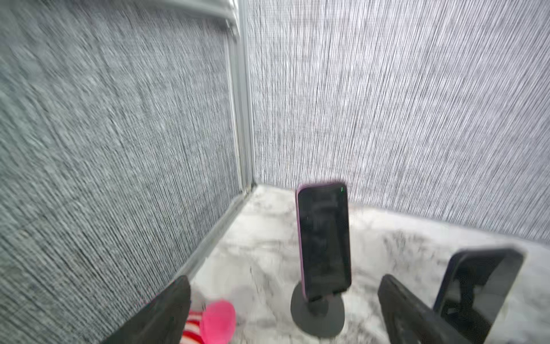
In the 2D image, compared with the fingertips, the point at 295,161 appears higher.
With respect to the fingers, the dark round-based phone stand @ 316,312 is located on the right.
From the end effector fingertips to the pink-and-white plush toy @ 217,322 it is 17.3 cm.
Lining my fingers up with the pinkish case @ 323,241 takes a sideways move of 5.4 cm right.
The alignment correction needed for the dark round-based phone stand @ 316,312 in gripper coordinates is 5.2 cm right and 21.5 cm down.
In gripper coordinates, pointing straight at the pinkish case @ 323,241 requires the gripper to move down.
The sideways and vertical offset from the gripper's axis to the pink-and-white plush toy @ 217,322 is 7.2 cm left and 14.4 cm down.
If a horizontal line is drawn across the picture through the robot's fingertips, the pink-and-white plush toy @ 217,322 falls below it.
